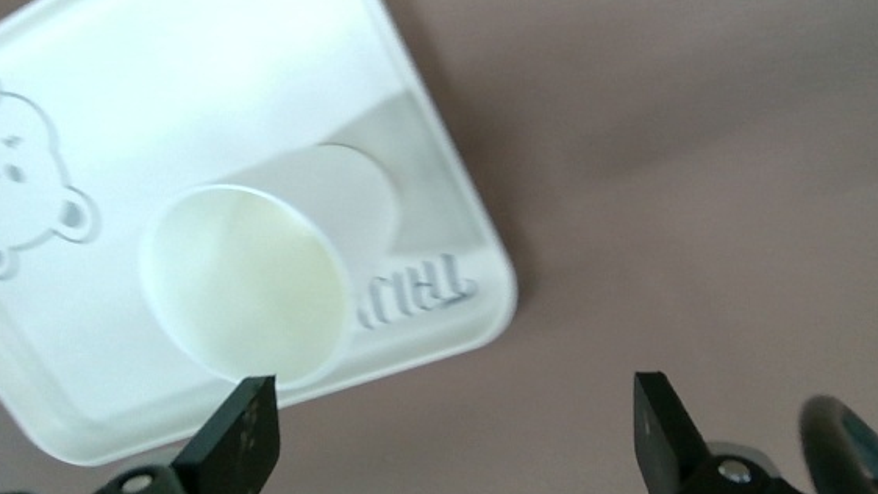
Question: Determine how far the end effector tips are from the tray at (x=228, y=22). Tell me briefly.
Answer: About 182 mm.

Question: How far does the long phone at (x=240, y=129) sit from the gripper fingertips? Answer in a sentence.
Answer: There isn't a long phone in this view.

